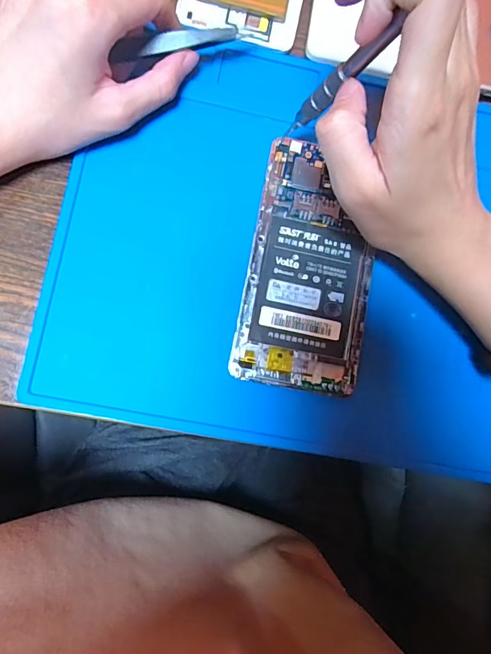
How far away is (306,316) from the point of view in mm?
245

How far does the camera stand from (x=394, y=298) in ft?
0.83

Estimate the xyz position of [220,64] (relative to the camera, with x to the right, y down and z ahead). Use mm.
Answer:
(-15, -156, 259)

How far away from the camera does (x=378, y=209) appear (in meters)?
0.19

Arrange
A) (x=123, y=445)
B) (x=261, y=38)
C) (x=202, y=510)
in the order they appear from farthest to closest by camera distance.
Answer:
1. (x=123, y=445)
2. (x=202, y=510)
3. (x=261, y=38)

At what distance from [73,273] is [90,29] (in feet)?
0.38

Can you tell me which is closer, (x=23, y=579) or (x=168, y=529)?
(x=23, y=579)

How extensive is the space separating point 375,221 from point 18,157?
182mm

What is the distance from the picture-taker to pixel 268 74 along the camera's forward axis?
26.0 centimetres

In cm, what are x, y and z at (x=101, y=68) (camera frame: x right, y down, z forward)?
(-7.1, -12.7, 21.4)

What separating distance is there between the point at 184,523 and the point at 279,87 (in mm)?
339

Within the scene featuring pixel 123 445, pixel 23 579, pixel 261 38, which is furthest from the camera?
pixel 123 445

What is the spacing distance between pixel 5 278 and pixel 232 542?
0.29m

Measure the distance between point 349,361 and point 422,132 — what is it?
12.1cm

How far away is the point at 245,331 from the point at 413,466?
12.6 cm

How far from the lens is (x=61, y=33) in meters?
0.20

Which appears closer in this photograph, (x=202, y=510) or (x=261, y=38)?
(x=261, y=38)

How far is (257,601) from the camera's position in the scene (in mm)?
343

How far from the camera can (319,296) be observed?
0.806ft

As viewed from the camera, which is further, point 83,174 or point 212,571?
point 212,571

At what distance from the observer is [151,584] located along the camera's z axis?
311 millimetres

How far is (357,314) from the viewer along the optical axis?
0.804ft

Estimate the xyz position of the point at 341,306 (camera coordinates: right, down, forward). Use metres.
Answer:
(0.054, -0.012, 0.246)
